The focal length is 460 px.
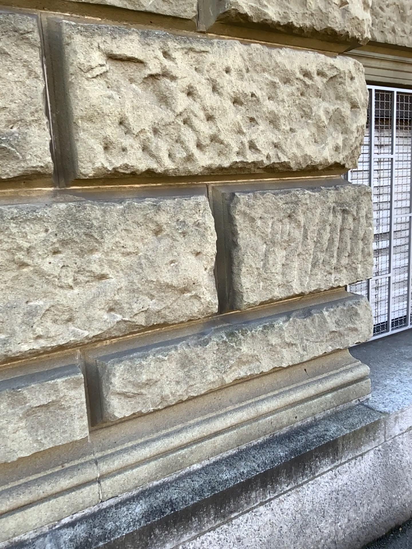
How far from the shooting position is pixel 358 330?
6.58 ft

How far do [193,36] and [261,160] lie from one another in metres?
0.47

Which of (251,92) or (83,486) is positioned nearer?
(83,486)

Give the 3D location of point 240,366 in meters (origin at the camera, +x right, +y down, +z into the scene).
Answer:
(0.13, 0.36, 1.70)

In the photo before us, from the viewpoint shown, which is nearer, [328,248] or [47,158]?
[47,158]

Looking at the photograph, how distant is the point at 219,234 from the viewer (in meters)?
1.61

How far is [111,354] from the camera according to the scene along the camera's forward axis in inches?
58.1

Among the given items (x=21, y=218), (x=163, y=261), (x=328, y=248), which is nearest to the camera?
(x=21, y=218)

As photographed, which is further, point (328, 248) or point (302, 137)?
point (328, 248)

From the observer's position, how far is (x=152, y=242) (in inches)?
57.2

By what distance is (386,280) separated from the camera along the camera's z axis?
3021 millimetres

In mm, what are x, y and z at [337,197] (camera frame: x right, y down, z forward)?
(539, -291, 1871)

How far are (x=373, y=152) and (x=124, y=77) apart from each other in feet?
6.77

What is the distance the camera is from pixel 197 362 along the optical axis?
159 centimetres

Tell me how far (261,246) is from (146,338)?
0.54m

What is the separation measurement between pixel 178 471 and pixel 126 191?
3.29 ft

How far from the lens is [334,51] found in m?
1.89

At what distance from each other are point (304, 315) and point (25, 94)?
1269 millimetres

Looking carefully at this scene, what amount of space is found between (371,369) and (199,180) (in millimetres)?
1480

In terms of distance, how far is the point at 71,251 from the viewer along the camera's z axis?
1324 millimetres

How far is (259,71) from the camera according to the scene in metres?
1.61

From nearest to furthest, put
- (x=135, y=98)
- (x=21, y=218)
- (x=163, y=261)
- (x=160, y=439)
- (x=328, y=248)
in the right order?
(x=21, y=218)
(x=135, y=98)
(x=163, y=261)
(x=160, y=439)
(x=328, y=248)

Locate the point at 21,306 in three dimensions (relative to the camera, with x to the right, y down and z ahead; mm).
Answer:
(-510, 106, 1270)
